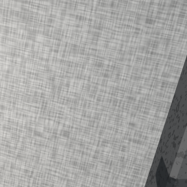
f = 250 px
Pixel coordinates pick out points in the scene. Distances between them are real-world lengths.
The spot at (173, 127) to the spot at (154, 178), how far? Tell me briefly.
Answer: 1.1 inches or so.
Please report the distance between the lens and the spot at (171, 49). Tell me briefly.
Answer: Somewhere near 27.1 inches.
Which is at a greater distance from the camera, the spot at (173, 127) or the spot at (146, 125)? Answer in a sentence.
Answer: The spot at (146, 125) lies farther out.
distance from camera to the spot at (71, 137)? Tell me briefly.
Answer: About 29.5 inches from the camera.
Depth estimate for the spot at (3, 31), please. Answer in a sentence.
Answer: It's 27.6 inches away.
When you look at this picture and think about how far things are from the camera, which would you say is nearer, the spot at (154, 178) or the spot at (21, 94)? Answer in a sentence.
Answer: The spot at (154, 178) sits closer.
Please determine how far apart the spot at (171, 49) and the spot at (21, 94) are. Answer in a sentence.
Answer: That's roughly 17.5 inches.
